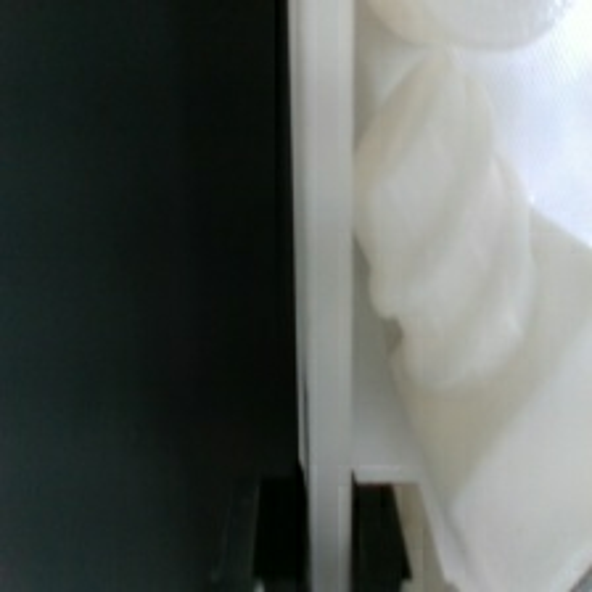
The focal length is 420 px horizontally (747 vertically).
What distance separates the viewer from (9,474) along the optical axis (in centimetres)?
14.6
